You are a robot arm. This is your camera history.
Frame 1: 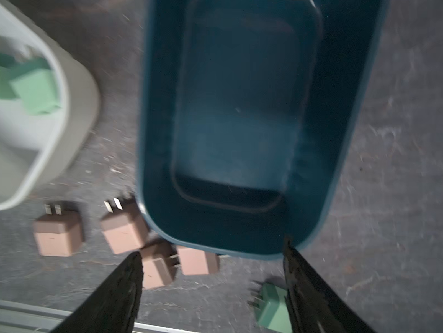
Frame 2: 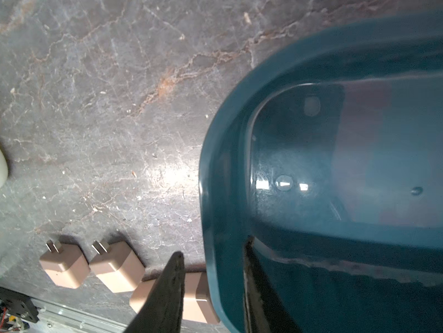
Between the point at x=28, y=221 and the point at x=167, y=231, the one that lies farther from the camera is the point at x=28, y=221.
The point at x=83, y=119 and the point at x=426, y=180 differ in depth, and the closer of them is the point at x=426, y=180.
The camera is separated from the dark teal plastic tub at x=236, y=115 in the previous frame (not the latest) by two hundred nine millimetres.
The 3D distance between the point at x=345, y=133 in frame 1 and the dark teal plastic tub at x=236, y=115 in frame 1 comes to one hundred two millimetres.
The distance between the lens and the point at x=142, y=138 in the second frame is one hundred fifty-three millimetres.
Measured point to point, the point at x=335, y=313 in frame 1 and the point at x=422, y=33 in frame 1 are two hundred sixty-nine millimetres apart.
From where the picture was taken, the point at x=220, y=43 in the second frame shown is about one hundred fourteen millimetres away.
